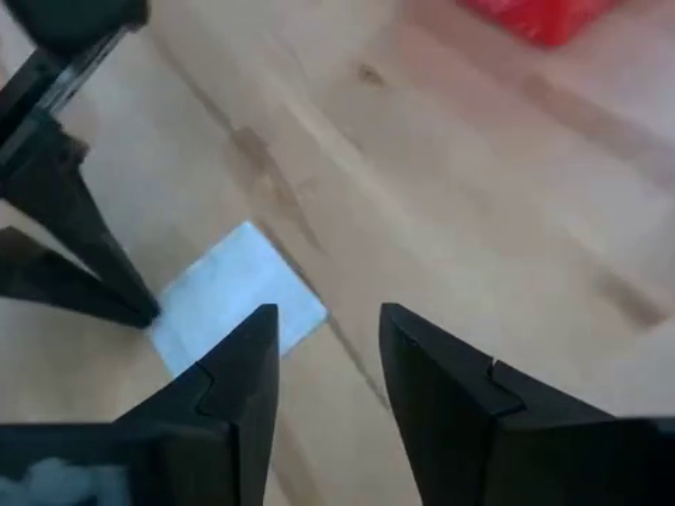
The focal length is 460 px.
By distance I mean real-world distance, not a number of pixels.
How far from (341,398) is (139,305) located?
0.089 metres

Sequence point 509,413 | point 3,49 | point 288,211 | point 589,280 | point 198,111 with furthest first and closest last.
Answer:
point 3,49 → point 198,111 → point 288,211 → point 589,280 → point 509,413

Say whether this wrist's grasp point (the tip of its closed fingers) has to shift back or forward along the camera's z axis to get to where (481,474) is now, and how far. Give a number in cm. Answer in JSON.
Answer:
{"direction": "back", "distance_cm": 4.2}

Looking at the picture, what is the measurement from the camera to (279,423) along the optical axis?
0.525ft

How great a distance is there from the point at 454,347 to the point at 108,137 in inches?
9.47

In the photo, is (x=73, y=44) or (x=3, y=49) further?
(x=3, y=49)

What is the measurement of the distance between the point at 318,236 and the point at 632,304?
110 mm

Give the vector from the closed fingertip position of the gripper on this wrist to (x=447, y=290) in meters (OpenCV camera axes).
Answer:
(0.039, -0.005, 0.058)

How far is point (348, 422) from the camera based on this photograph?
0.509ft

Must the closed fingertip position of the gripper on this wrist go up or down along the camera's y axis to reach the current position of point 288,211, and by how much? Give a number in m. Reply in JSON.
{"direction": "up", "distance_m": 0.036}

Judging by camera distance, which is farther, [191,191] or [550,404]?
[191,191]

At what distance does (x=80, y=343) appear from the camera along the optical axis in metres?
0.194

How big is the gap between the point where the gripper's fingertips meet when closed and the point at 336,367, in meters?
0.059

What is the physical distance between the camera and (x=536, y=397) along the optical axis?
0.069m

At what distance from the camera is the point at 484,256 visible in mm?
171

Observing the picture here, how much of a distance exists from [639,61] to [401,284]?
0.132 metres

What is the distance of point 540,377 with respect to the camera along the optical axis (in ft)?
0.488

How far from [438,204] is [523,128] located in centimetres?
4.7

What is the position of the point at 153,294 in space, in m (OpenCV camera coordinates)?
(-0.081, 0.018, 0.197)

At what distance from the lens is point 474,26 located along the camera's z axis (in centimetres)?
22.2

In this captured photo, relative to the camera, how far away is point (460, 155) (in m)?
0.192

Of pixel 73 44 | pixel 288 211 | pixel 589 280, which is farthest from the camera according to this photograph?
pixel 288 211

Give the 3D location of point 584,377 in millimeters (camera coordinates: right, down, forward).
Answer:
(75, 38, 146)

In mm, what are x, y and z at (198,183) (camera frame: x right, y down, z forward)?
(-68, -34, 220)

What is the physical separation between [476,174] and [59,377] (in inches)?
7.66

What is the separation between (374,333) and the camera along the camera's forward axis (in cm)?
16.7

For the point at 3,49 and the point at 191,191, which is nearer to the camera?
the point at 191,191
